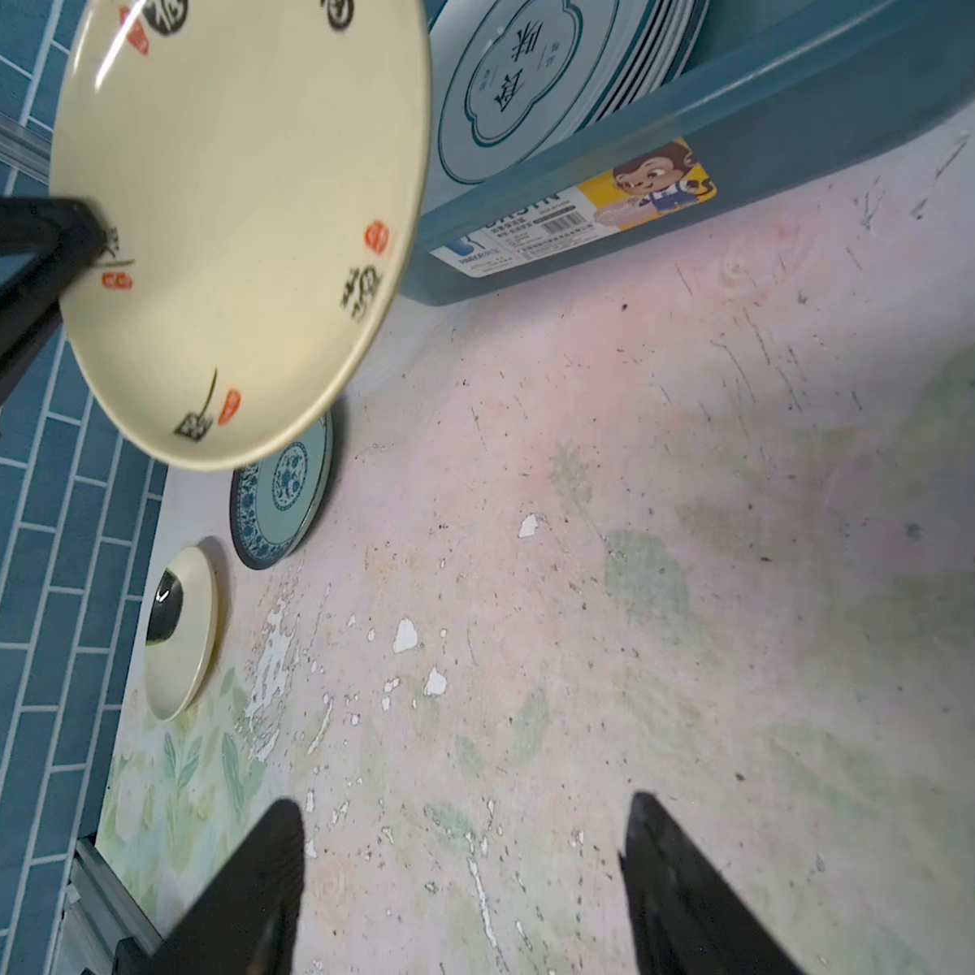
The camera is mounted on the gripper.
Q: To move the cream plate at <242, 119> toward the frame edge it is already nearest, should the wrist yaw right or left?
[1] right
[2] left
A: [1] right
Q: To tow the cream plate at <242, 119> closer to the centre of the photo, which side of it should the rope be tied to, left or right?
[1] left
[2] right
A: [2] right
